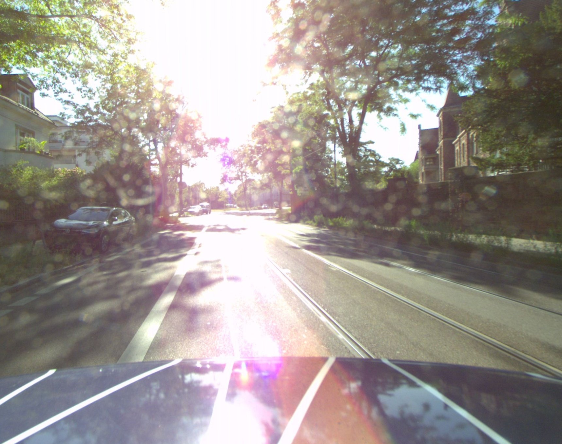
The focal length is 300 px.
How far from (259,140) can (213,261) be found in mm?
23713

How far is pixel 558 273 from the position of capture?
24.2 feet

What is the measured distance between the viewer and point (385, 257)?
32.8ft

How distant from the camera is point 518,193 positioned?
38.7ft

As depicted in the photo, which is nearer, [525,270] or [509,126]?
[525,270]

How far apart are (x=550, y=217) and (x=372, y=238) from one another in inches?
213

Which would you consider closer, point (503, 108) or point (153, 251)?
point (153, 251)

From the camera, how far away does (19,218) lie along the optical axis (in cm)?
1110

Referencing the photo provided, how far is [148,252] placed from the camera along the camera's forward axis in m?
10.5

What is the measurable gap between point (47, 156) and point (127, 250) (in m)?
14.0

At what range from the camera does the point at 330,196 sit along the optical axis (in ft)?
93.9

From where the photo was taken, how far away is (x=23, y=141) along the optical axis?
17576mm

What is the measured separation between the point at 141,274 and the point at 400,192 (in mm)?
15490

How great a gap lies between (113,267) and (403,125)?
17.4 metres

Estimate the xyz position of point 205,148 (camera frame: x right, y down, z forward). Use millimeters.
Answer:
(-9901, -9431, 36929)

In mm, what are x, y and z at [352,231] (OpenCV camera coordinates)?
(3420, 449, 16131)

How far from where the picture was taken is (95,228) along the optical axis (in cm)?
913

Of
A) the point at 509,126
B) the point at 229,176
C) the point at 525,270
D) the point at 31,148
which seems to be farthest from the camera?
the point at 229,176

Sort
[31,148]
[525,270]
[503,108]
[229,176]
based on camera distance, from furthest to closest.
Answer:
1. [229,176]
2. [31,148]
3. [503,108]
4. [525,270]

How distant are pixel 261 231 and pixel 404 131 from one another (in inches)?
400

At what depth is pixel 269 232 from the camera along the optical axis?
17.4 metres

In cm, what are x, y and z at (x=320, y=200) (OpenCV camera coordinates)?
(365, -229, 3159)
